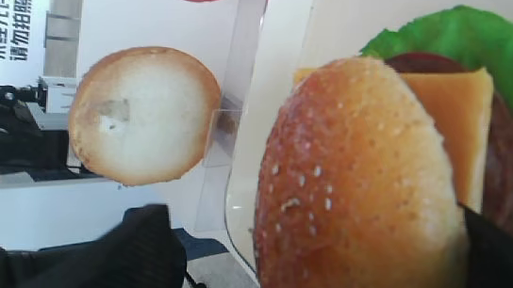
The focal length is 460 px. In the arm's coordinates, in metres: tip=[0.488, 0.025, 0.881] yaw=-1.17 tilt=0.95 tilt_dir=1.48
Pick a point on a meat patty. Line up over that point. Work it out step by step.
Meat patty: pixel (510, 174)
Where the gripper would land: (490, 206)
Offset right in the image ≈ 0.029 m
Offset up in the image ≈ 0.016 m
Image right, in the arm's axes = (cos(yaw), sin(yaw)) = (cos(-1.17), sin(-1.17)) = (0.390, -0.921)
Image up, in the arm's axes = (-sin(yaw), cos(yaw)) = (0.921, 0.390)
Move = offset right × image right + offset up × image up = 0.029 × (0.390, -0.921) + 0.016 × (0.921, 0.390) = (0.026, -0.020) m
Goal = tip + move = (0.488, 0.025) + (0.026, -0.020) = (0.514, 0.005) m
Distance to move = √(0.026² + (-0.020)²) = 0.033 m
Lined up before moving (within 0.02 m)? 0.033 ≥ 0.02, so no
